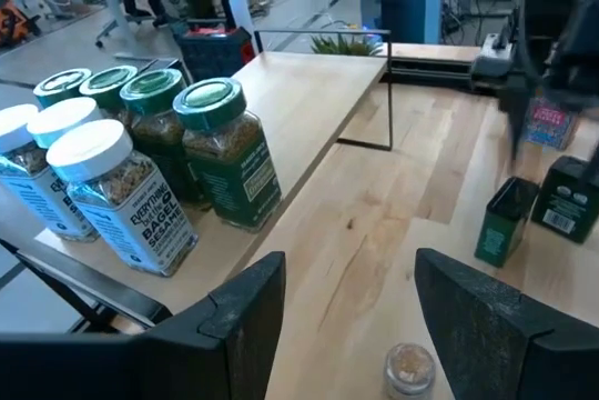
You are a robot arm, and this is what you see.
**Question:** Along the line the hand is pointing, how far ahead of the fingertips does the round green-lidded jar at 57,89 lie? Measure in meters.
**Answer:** Ignoring sideways offset, the round green-lidded jar at 57,89 is ahead of the fingertips along the approach axis by 0.183 meters.

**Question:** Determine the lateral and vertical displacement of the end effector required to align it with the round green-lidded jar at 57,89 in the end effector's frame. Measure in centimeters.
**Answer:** To center the round green-lidded jar at 57,89 on the tool axis, the gripper moves 20.4 centimeters to the left and 4.5 centimeters up.

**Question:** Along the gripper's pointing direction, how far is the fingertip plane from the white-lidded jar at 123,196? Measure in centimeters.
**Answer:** Ignoring sideways offset, the white-lidded jar at 123,196 is ahead of the fingertips along the approach axis by 10.3 centimeters.

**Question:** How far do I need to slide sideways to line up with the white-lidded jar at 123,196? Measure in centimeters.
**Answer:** To be in line with the white-lidded jar at 123,196, the fingertips should slide 12.3 centimeters to the left.

